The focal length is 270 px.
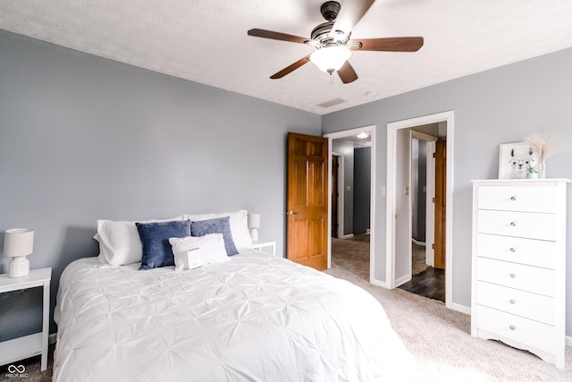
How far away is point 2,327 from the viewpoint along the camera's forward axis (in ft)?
7.00

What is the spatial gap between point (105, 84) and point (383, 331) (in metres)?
3.12

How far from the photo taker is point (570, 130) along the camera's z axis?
226 cm

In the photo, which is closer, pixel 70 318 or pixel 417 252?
pixel 70 318

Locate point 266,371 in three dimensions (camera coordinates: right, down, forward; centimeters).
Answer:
(-8, 76, 112)

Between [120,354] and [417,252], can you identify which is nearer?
[120,354]

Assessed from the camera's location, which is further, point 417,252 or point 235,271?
point 417,252

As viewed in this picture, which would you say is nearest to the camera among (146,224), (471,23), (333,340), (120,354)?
(120,354)

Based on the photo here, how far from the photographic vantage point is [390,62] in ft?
8.27

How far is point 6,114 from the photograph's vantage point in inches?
84.0

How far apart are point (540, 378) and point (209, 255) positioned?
255cm

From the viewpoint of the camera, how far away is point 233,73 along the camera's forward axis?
2.85 m

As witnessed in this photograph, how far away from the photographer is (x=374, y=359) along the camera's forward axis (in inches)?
57.7

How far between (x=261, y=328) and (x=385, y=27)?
7.05ft

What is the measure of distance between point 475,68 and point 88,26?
11.3 ft

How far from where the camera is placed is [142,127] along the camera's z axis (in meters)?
2.75

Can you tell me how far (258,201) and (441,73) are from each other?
2.58 m

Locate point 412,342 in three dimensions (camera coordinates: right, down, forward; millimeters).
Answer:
(1083, 1293, 2281)

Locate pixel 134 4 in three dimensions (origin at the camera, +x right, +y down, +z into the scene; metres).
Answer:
(-1.00, -1.24, 1.76)

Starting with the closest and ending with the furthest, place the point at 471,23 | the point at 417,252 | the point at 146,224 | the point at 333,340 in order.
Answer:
1. the point at 333,340
2. the point at 471,23
3. the point at 146,224
4. the point at 417,252

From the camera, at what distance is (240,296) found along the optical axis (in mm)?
1558

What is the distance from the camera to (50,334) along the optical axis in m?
2.31

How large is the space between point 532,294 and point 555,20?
2033 millimetres
